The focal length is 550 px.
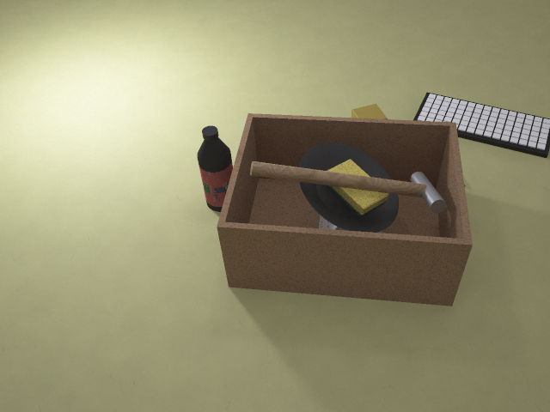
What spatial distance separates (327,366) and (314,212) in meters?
0.338

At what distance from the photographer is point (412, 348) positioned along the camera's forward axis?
912 millimetres

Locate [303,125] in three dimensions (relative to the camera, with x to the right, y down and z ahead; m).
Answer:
(0.057, -0.158, 1.082)

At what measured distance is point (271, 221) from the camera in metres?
1.116

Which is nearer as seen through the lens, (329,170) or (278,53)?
(329,170)

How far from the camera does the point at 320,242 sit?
34.82 inches

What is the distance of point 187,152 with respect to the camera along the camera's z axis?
1.282 metres

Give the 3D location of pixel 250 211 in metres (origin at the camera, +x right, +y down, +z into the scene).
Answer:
(-0.050, 0.011, 1.127)

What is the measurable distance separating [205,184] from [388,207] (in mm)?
360

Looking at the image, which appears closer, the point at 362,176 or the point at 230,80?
the point at 362,176

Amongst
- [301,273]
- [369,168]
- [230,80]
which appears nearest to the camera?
[301,273]

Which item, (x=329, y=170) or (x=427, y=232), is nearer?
(x=329, y=170)

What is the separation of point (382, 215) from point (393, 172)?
0.175 meters

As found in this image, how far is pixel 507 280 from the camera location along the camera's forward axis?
99.4cm

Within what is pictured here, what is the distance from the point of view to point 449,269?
889mm

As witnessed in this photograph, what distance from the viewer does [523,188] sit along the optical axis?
114.8cm

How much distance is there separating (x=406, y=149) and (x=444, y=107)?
0.979 feet

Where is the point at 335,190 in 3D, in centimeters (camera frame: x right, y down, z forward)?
(10.8, -2.8, 98.2)

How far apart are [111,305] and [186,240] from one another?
19.1 cm

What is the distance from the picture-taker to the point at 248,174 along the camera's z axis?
42.56 inches

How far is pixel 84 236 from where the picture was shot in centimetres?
111.9

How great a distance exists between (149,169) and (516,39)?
1.072m

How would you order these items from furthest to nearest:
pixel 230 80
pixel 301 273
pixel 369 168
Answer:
pixel 230 80 > pixel 369 168 > pixel 301 273
